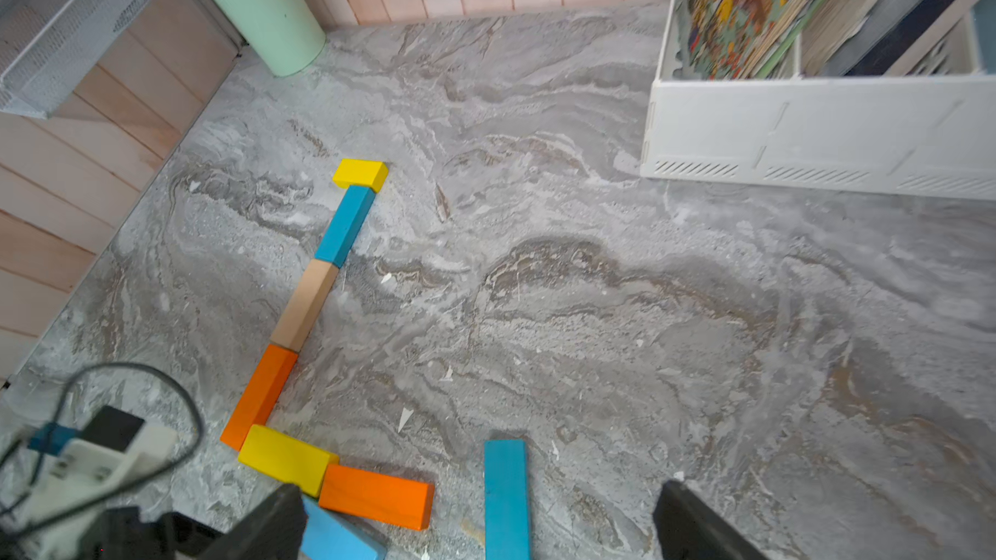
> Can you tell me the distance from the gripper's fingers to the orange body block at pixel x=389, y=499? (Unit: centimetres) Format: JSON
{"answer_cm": 21.6}
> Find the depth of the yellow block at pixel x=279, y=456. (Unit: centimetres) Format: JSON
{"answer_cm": 31.4}
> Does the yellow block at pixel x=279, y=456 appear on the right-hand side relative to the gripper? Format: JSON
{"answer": false}
